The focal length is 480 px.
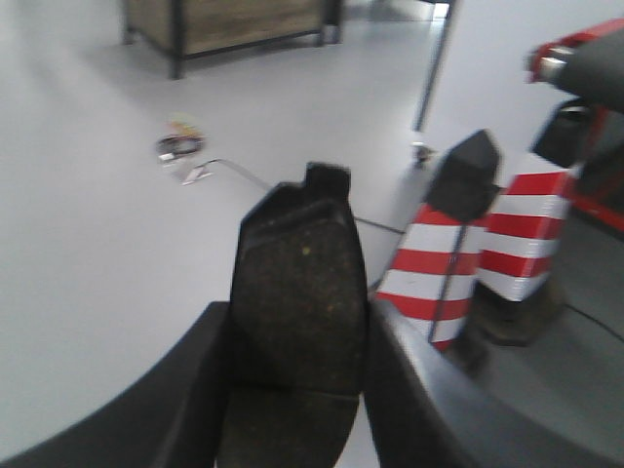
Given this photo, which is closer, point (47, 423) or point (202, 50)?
point (47, 423)

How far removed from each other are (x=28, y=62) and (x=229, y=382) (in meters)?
3.23

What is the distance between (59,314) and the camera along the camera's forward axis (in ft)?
4.61

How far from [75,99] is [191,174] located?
94.1cm

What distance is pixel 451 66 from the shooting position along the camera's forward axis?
1.86m

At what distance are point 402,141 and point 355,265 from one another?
2329 millimetres

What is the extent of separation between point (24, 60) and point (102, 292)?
2027 millimetres

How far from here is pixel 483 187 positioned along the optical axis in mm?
994

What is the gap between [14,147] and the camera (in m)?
2.09

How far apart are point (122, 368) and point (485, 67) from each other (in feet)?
5.09

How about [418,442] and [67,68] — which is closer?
[418,442]

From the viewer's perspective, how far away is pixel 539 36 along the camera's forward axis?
1.55m

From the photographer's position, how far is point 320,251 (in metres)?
0.12

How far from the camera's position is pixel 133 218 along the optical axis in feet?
5.79

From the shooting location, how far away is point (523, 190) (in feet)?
4.29

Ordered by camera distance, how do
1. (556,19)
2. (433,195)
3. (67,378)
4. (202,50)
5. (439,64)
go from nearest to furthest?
(433,195)
(67,378)
(556,19)
(439,64)
(202,50)

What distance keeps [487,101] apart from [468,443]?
1911 mm

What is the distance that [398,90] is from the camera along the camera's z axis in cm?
286.0

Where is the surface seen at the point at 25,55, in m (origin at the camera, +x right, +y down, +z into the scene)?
(-1.629, -0.951, 2.896)

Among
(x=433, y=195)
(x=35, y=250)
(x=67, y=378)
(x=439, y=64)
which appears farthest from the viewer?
(x=439, y=64)

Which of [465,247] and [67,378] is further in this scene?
[67,378]

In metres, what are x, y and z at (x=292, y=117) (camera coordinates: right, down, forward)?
(-0.030, -0.502, 2.499)

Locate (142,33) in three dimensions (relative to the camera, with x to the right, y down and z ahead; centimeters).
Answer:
(-93.4, -108.3, 290.1)
